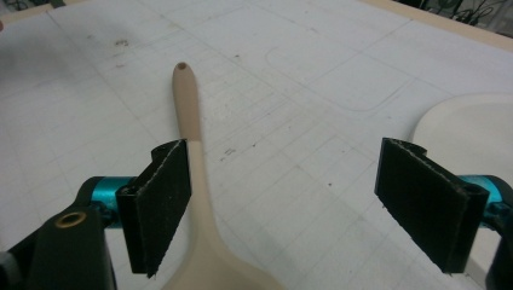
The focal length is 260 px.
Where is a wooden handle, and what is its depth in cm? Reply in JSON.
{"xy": [184, 80], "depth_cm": 27.2}
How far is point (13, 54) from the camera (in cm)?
32.8
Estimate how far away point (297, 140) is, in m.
0.225
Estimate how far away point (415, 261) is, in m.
0.160
